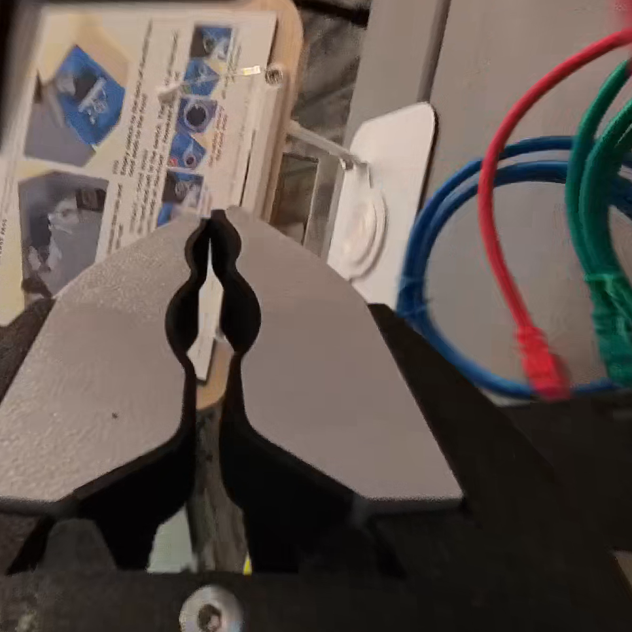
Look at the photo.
For the black switch at pixel column 631, row 464 versus pixel column 443, row 312, the deeper object is pixel column 443, row 312.
For pixel column 301, row 335 versus pixel column 239, row 551, the deeper object is pixel column 239, row 551.
For pixel column 101, row 482 versus pixel column 110, row 299, the deeper object is pixel column 110, row 299.
For pixel column 49, row 301 versus pixel column 215, row 426, the deeper object is pixel column 215, row 426.
Taking depth into account, the black switch at pixel column 631, row 464 and pixel column 110, row 299 are 195 mm apart.
Pixel column 101, row 482 lies at a distance from pixel column 239, row 551 of about 3722 mm.
Measured in 3D, the distance from pixel column 301, row 335 to pixel column 215, row 426 is 4787 mm.
